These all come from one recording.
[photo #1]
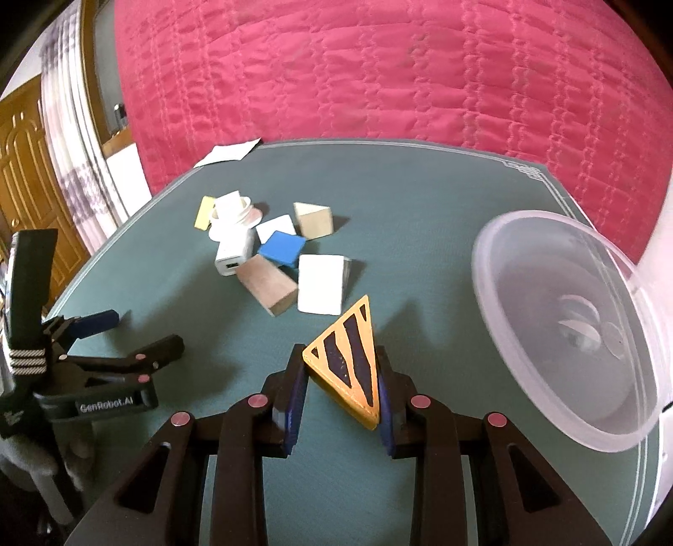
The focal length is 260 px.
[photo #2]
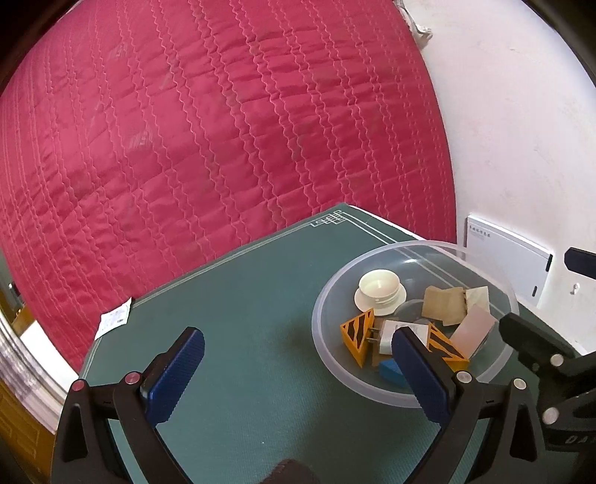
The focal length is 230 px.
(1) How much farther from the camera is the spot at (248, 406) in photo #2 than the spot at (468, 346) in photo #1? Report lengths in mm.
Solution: 49
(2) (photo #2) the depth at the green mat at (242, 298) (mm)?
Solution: 375
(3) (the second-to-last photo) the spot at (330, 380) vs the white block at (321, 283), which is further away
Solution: white block at (321, 283)
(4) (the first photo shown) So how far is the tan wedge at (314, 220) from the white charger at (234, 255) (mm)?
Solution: 79
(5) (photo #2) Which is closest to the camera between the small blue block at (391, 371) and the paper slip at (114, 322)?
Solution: small blue block
